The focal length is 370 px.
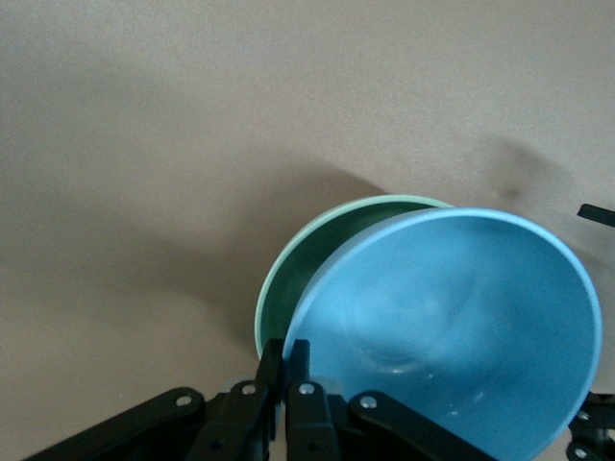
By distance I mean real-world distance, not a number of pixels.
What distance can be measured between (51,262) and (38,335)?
0.051 m

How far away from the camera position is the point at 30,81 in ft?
0.623

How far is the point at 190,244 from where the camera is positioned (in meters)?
0.222

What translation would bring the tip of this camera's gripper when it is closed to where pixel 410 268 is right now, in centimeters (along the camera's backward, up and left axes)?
(-2.0, 4.6, -6.0)

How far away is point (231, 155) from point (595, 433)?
22.5 centimetres

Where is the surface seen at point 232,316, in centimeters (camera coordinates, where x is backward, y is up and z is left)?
(-23.7, -5.2, 5.0)

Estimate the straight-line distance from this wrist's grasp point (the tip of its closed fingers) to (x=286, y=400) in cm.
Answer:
4.8

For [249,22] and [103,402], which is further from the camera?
[103,402]

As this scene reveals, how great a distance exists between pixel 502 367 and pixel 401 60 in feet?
0.561

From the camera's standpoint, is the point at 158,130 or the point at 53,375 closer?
the point at 158,130

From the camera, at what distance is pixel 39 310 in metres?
0.224

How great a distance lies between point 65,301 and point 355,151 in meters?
0.196

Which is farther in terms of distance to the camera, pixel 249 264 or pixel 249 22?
pixel 249 264

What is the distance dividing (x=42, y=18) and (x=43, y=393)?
0.728ft

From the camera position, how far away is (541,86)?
215mm

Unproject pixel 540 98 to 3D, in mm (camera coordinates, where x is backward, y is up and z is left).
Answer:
(-217, 80, -135)

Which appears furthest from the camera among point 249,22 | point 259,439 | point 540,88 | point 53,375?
point 53,375

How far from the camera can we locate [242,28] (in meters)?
0.192

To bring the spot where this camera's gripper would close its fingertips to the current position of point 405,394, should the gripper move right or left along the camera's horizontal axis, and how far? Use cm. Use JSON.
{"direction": "right", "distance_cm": 6.2}

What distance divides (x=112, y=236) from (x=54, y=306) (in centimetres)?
6.0

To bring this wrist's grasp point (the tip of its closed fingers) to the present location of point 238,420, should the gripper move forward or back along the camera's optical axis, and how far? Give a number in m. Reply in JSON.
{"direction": "back", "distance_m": 0.068}

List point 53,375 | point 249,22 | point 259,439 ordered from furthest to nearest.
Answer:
point 53,375 → point 249,22 → point 259,439

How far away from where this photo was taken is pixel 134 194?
210 mm

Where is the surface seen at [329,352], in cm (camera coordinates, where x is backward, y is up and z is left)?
(-18.7, -6.0, -0.9)

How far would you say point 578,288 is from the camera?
150 mm

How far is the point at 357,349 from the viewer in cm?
19.8

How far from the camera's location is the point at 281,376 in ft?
0.459
